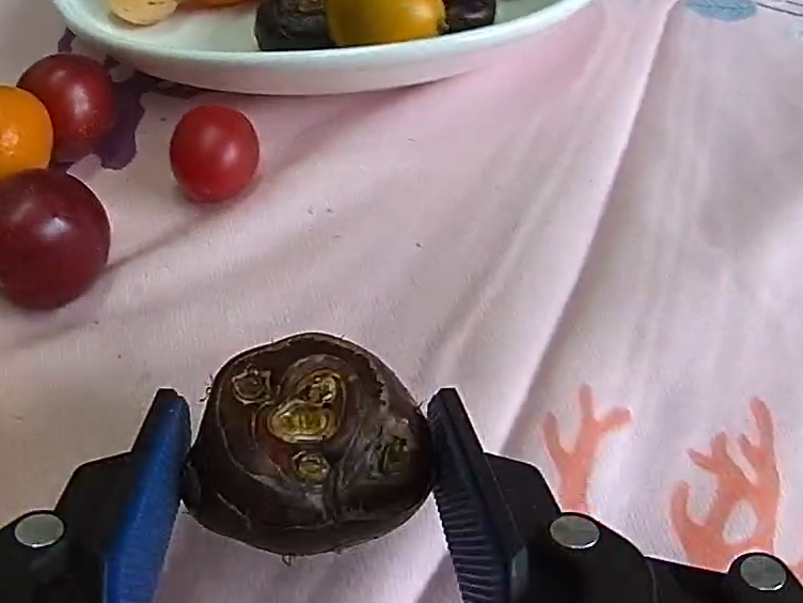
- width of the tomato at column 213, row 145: 2.7 cm
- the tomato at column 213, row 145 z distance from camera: 19.4 cm
